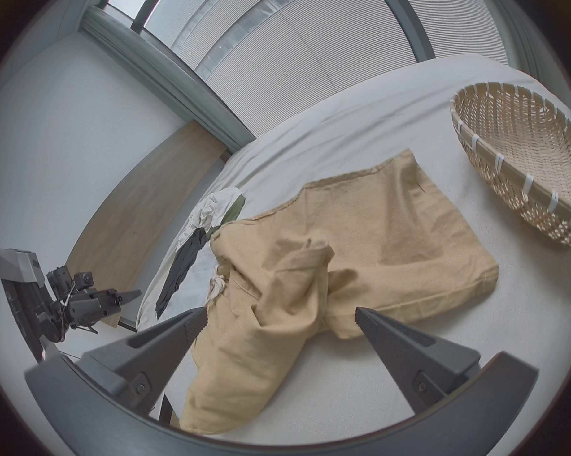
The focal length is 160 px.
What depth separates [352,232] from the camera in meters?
0.21

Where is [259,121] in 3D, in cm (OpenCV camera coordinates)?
(-20.8, -85.4, 114.0)

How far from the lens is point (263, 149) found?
30.63 inches

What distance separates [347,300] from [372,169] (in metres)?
0.22

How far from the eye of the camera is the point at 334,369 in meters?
0.13

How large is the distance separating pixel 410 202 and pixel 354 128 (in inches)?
12.12

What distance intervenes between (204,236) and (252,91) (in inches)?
44.58

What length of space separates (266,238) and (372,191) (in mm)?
209

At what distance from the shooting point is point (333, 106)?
596 mm

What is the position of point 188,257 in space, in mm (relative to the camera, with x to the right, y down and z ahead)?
(-308, 92, 454)

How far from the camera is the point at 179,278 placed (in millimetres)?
406

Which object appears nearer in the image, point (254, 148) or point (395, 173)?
point (395, 173)

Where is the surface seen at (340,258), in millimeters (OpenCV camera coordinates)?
(72, 40, 202)

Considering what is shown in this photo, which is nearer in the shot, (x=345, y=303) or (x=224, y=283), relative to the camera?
(x=345, y=303)

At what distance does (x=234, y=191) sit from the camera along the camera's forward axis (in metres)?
0.56

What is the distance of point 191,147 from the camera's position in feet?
3.37

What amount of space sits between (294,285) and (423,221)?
0.541 ft

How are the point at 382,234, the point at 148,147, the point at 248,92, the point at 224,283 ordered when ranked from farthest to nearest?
the point at 248,92, the point at 148,147, the point at 224,283, the point at 382,234

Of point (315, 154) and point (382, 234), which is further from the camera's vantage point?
point (315, 154)

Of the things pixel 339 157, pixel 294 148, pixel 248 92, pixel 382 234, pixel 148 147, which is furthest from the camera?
pixel 248 92

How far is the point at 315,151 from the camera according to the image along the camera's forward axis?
41.2cm

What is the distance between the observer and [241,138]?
3.903ft

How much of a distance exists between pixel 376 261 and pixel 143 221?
1.06 meters
